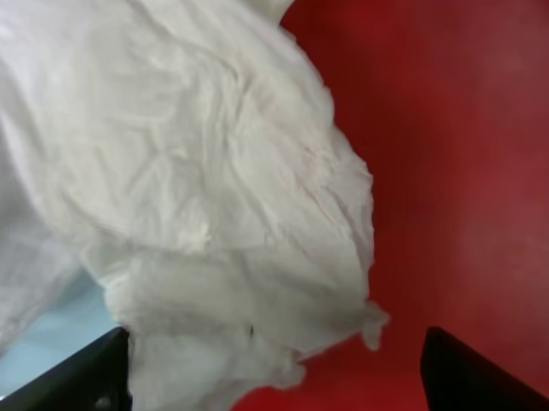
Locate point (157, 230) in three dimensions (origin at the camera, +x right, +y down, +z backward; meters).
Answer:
(-0.023, 0.005, -0.078)

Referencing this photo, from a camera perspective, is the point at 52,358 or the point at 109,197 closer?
the point at 109,197

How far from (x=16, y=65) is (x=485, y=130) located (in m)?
0.132

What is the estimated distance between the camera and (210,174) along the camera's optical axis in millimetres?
78

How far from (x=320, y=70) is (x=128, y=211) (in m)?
0.076

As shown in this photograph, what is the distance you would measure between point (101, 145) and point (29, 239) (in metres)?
0.025

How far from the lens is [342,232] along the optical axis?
0.276 feet

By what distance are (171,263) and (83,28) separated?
4.8 centimetres

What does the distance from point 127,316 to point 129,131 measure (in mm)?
38

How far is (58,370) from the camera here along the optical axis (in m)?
0.071

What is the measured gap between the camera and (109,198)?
0.253 ft

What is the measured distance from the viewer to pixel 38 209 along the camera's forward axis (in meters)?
0.078

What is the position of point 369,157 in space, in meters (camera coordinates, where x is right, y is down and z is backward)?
(0.031, -0.016, -0.128)

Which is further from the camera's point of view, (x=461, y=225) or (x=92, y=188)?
(x=461, y=225)

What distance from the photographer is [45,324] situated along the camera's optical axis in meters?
0.126

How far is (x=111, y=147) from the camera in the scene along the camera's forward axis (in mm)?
76

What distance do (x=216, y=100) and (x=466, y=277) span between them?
0.366 feet

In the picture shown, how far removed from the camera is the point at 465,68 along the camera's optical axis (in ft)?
0.412

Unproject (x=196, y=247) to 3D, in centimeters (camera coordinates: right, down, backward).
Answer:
(-1.6, 0.9, -7.9)

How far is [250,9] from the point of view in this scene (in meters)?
0.083

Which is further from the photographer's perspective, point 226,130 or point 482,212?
point 482,212
